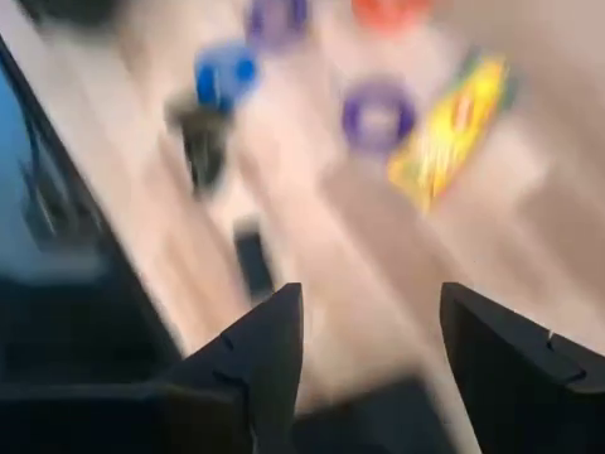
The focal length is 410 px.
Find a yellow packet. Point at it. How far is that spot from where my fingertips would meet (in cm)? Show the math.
Where the fingertips would meet: at (380, 297), depth: about 10.9 cm
Yellow packet: at (449, 126), depth: about 26.6 cm
Ahead = object depth - fingertip depth = 26.6 - 10.9 = 15.7 cm
Right of the fingertips: about 6.0 cm
Down from the fingertips: about -8.4 cm
Straight-line distance = sqrt(ahead^2 + right^2 + down^2) = sqrt(15.7^2 + 6.0^2 + (-8.4)^2) = 18.8 cm
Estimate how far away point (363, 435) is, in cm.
29.8
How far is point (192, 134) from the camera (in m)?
0.344
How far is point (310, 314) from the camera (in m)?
0.314
